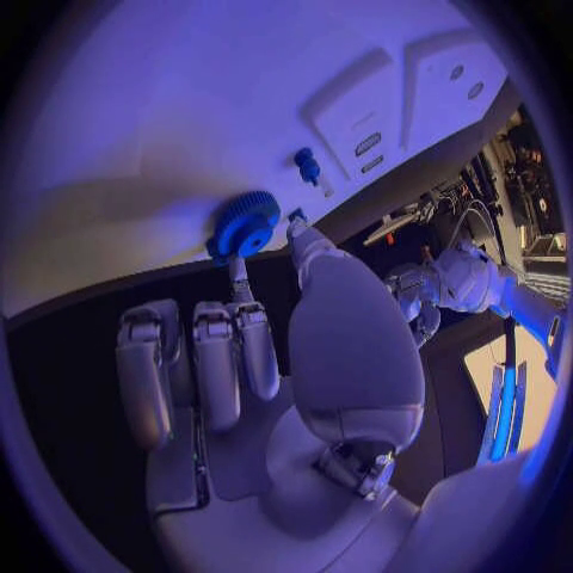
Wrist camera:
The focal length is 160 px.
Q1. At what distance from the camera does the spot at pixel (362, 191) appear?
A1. 8.0 inches.

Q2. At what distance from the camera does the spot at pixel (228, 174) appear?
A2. 3.4 inches.

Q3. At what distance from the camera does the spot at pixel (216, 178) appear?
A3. 3.3 inches.

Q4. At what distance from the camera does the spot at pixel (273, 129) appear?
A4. 2.8 inches.

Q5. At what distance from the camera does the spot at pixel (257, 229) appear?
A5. 4.9 inches.

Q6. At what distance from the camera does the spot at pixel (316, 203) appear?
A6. 7.3 inches.

